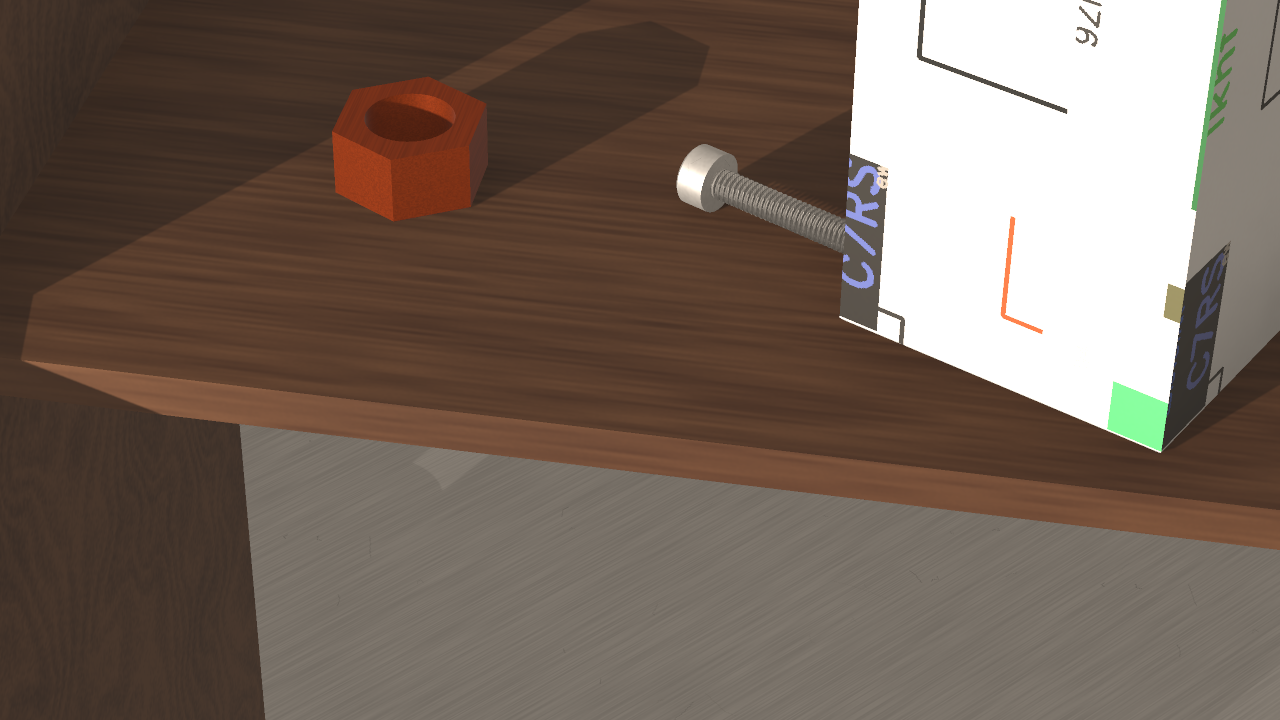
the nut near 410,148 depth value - 21.3 inches.
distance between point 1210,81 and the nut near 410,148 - 6.2 inches.
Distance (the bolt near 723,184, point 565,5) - 3.3 inches.
